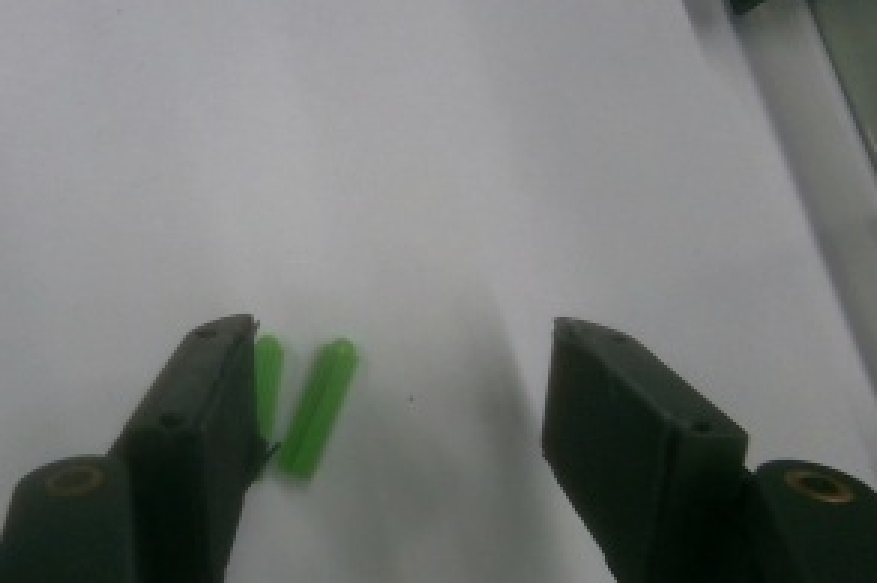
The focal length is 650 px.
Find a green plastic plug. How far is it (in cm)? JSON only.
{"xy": [336, 357], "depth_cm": 11.8}
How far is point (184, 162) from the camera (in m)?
0.13
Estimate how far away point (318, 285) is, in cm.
12.3
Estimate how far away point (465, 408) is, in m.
0.12
